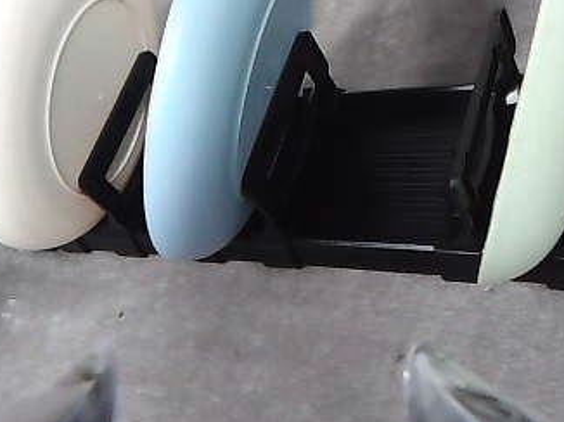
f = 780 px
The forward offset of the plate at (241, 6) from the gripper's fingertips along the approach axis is 221 millimetres.
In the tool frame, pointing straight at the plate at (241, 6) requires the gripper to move up.
